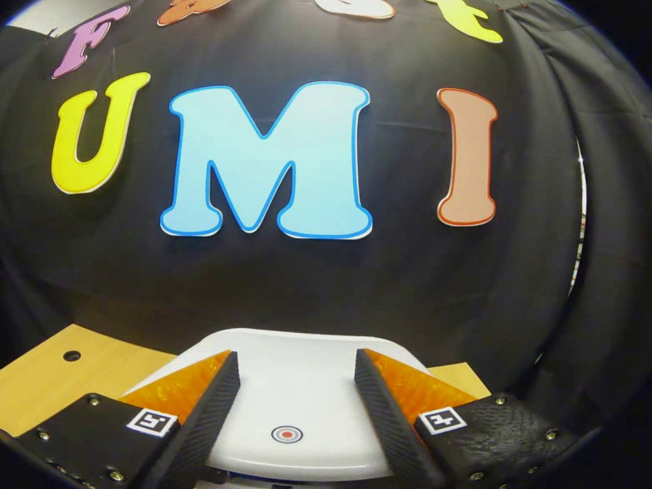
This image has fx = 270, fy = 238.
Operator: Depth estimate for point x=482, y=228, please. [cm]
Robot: I'd estimate 46.5 cm.
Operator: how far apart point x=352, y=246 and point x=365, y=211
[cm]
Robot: 6.9 cm
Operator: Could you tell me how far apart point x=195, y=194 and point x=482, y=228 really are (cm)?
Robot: I'd say 53.3 cm.
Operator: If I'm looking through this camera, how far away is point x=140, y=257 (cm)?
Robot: It's roughly 41.5 cm from the lens.
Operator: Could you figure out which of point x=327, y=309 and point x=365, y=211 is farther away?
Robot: That's point x=327, y=309.
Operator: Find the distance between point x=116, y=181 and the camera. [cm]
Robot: That's 37.4 cm.
